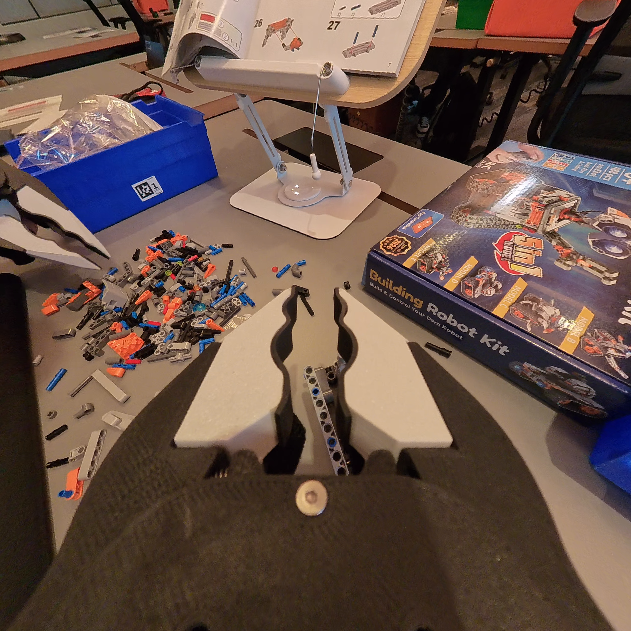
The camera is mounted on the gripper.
1. Checking: how far is pixel 423,80 from my camera right now (cm)? Digits only.
237.1
2. Estimate how far from the lens pixel 585,68 is. Answer in cm. Digits only.
74.9
3. Between pixel 423,80 and pixel 54,28, what's the distance (cm)? Digits only.
635.4
4. How far off is pixel 54,28 from whoever took this picture (cm)? Digits only.
444.5
5. What is the distance between pixel 243,364 and pixel 285,468, measured point to point (cm)? Digits only.
16.8
6. Given pixel 457,356 and pixel 243,364, return the one closer to the camera.
pixel 243,364
7. How far away from the viewer does pixel 612,585 sit (cm)? Digits only.
15.9
8. So how far away from us is pixel 285,468 in this picture (cm)? Digits only.
21.3
